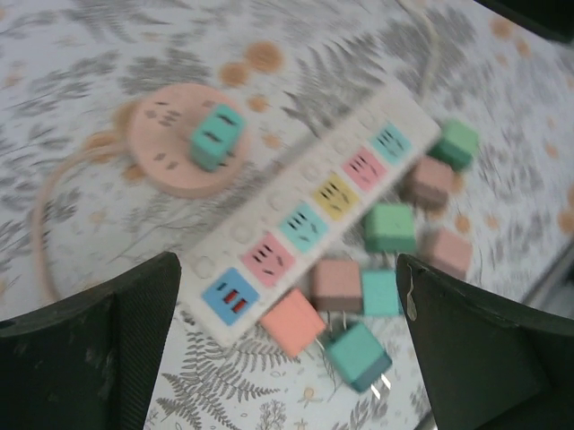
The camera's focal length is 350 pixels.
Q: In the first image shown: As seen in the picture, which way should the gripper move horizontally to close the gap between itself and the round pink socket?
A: left
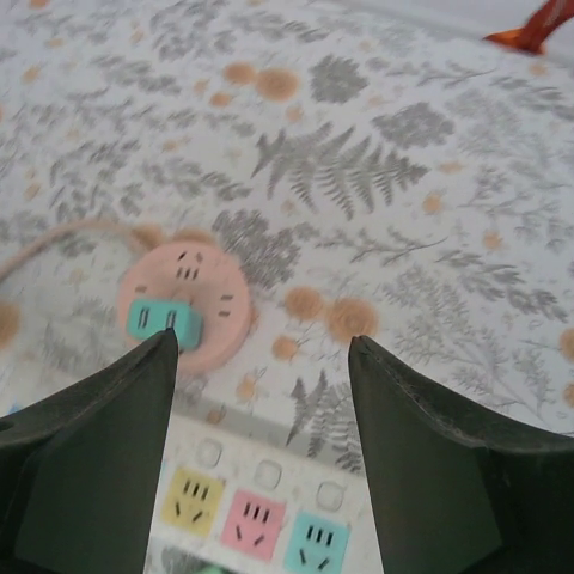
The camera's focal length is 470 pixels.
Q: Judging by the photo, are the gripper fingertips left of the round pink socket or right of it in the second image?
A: right
